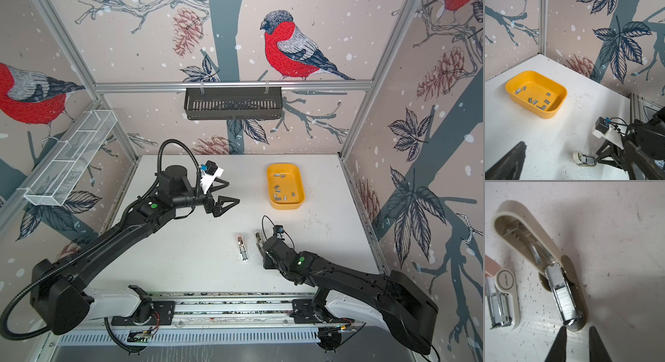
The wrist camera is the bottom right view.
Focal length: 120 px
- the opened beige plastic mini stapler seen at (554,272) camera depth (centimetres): 10.9
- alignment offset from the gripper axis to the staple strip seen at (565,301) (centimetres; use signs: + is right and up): [-0.9, 1.0]
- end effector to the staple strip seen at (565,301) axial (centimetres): 2.1
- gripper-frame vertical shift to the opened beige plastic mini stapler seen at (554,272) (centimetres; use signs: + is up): 3.1
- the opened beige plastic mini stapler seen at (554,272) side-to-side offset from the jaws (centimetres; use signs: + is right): -1.9
